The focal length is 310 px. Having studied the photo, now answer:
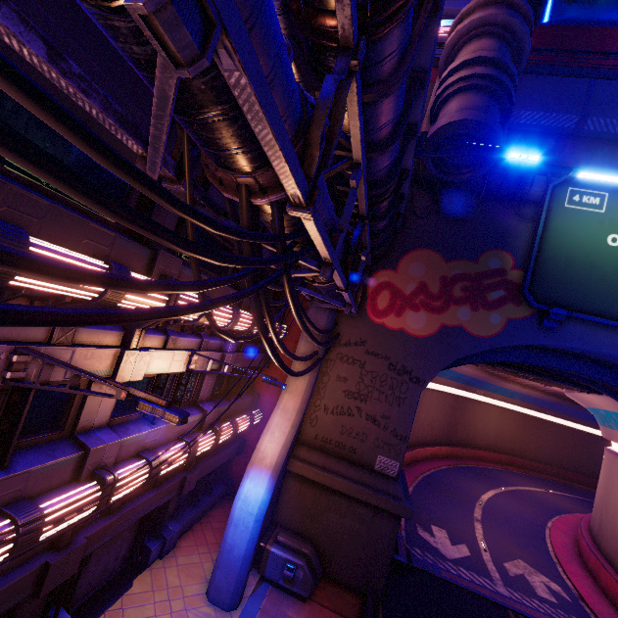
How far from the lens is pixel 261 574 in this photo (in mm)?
11619

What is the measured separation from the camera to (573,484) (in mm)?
44576

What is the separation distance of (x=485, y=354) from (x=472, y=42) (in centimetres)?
1334

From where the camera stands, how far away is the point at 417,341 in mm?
13818

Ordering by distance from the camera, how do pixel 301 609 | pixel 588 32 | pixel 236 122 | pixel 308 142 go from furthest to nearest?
1. pixel 588 32
2. pixel 301 609
3. pixel 308 142
4. pixel 236 122

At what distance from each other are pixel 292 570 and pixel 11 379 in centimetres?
1123

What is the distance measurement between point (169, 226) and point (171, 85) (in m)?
6.67

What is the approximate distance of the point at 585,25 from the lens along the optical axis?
81.1 feet

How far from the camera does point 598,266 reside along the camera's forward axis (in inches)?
481

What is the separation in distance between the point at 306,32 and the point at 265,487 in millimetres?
11863

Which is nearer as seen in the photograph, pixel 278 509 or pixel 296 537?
pixel 296 537

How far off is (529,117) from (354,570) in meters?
22.5

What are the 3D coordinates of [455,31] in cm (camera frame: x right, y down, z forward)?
(590, -1111, 1258)

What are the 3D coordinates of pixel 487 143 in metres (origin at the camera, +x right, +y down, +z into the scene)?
(6.03, -5.59, 10.59)

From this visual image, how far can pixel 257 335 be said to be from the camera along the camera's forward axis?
826 centimetres

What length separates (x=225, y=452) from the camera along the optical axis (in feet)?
48.6

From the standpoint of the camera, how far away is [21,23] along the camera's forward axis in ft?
7.98

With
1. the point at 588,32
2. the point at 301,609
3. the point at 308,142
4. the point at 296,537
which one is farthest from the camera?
the point at 588,32

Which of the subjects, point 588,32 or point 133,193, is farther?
point 588,32

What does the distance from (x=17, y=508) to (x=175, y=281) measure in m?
5.95

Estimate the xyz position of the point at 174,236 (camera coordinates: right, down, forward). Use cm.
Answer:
(-104, -56, 243)

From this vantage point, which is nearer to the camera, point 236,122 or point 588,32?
point 236,122

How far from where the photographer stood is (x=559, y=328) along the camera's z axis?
12.7 metres
